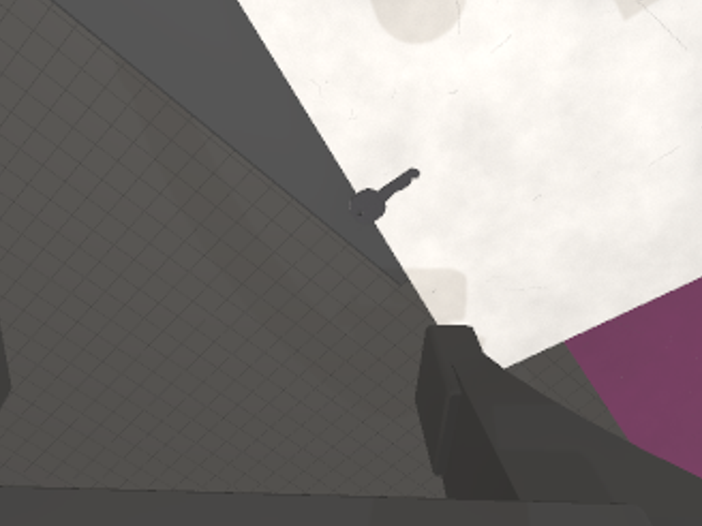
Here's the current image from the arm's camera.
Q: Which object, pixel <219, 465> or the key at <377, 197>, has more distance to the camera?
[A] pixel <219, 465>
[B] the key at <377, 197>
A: A
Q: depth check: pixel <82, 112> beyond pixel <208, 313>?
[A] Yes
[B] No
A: B
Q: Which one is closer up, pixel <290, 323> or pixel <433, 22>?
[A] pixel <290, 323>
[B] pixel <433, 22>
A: B
